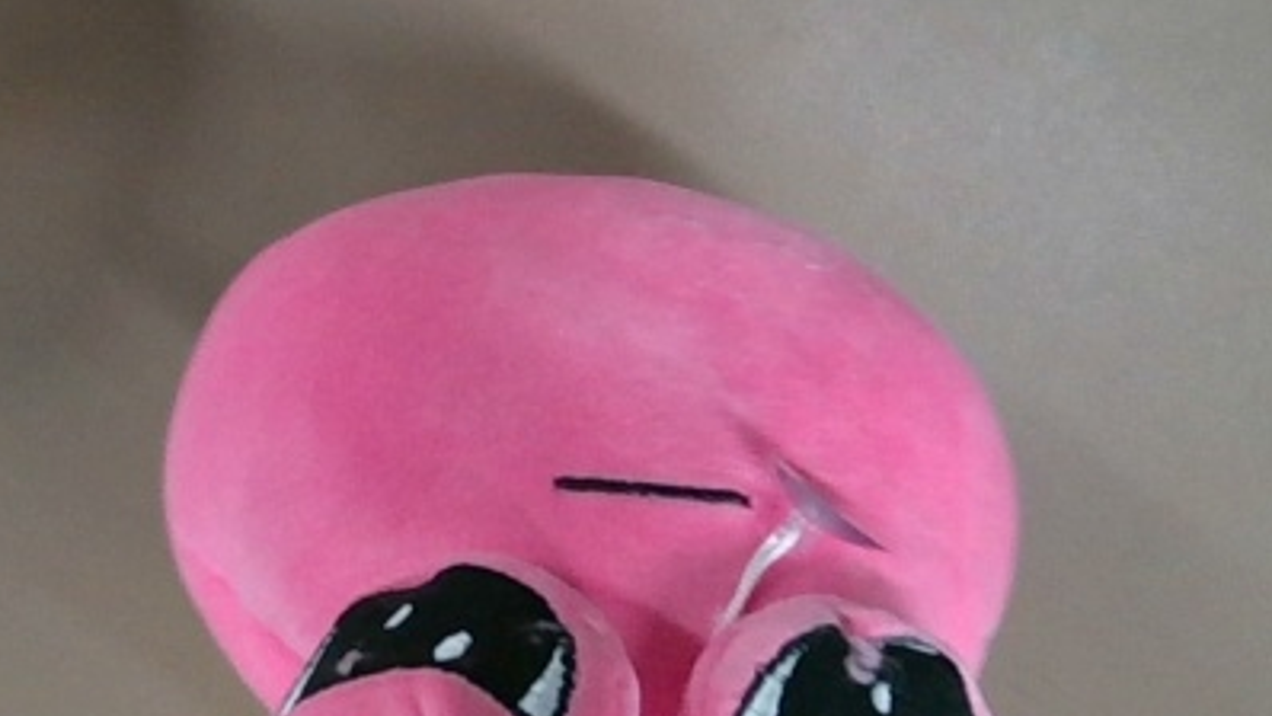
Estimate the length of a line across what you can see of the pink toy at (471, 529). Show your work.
Actual size ≈ 14.7 cm
Edges: (167, 468), (988, 633)
Size in the image = √((988 − 167)² + (633 − 468)²) = 837 px
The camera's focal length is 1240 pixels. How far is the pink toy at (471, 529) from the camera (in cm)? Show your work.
Depth = focal length × actual size / size in the image = 1240 × 14.7 / 837 = 21.8 cm
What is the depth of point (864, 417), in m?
0.212
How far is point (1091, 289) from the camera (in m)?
0.464
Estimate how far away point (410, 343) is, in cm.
21.8
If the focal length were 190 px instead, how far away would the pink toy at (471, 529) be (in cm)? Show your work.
Depth = focal length × actual size / size in the image = 190 × 14.7 / 837 = 3.3 cm
